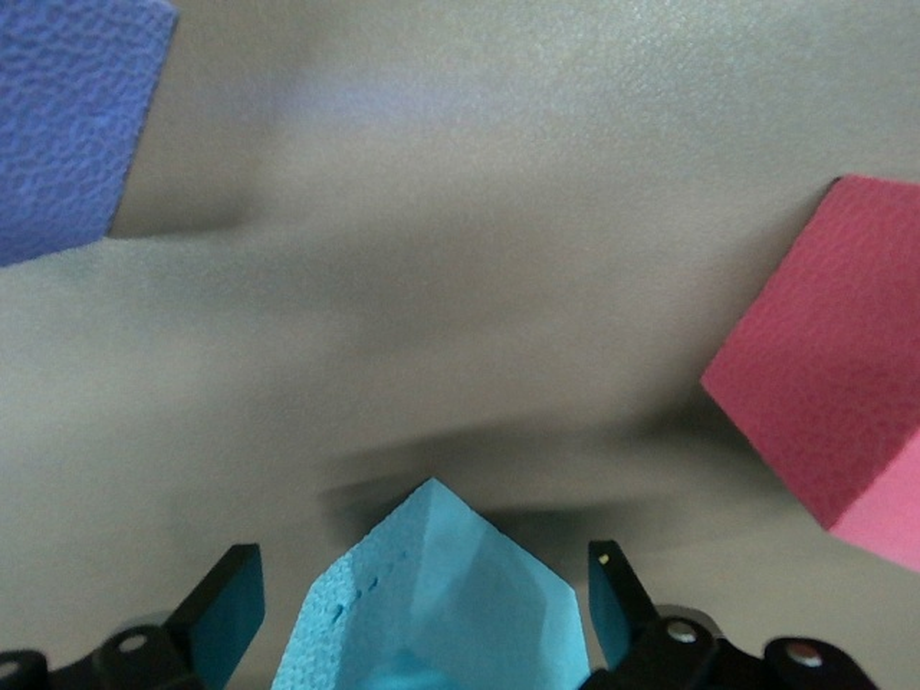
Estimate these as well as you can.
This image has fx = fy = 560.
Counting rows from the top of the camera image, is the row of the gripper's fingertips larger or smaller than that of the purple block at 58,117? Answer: The row number is larger for the gripper's fingertips.
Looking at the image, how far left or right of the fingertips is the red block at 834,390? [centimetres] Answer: The horizontal offset in the image from the tool tip to the red block at 834,390 is 7.9 centimetres to the right.
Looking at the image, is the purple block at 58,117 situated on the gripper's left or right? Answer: The lateral correction needed for the purple block at 58,117 is to the left.
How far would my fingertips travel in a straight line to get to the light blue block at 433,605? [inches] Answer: Measured from the fingertips, the light blue block at 433,605 is 2.0 inches away.
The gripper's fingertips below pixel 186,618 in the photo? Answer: No.
